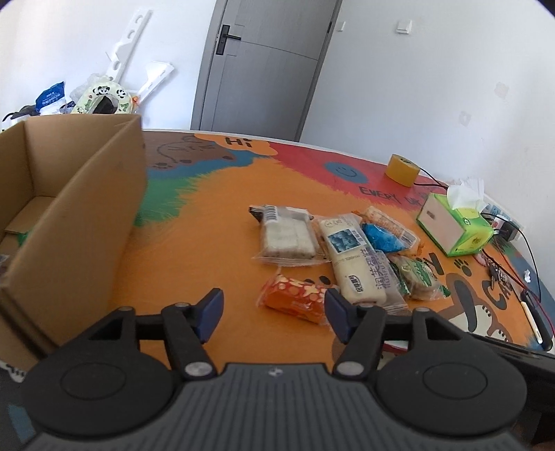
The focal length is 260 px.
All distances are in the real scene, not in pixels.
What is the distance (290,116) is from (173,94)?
0.89 metres

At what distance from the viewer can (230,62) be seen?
4.831ft

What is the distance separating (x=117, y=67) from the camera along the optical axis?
118.1 cm

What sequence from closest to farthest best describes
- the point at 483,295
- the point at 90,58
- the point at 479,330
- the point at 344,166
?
the point at 479,330 → the point at 483,295 → the point at 344,166 → the point at 90,58

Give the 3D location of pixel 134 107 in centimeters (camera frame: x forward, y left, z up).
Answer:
(127.4, 86.0, 77.0)

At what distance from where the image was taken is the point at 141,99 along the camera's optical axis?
1.35 metres

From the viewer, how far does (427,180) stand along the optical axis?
65.1 cm

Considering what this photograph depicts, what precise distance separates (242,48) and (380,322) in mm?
1881

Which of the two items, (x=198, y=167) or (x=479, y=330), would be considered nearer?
(x=479, y=330)

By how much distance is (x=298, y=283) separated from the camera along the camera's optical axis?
190mm

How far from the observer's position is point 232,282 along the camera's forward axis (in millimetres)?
208

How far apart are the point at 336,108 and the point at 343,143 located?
0.904ft

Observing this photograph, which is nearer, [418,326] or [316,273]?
[418,326]

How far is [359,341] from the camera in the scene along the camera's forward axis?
73mm

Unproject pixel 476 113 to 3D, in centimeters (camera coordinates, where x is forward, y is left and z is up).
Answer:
(62.2, -69.9, 41.4)

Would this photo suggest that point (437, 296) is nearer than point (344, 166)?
Yes

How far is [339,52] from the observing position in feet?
4.56

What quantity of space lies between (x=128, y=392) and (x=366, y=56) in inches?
63.84

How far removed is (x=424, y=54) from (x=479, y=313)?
1104 mm

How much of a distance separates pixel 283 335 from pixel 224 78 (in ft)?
5.95

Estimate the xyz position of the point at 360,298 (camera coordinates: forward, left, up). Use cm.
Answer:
(19.6, -6.8, -5.3)

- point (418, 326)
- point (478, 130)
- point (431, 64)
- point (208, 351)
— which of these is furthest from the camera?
point (431, 64)

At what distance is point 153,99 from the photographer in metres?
1.47
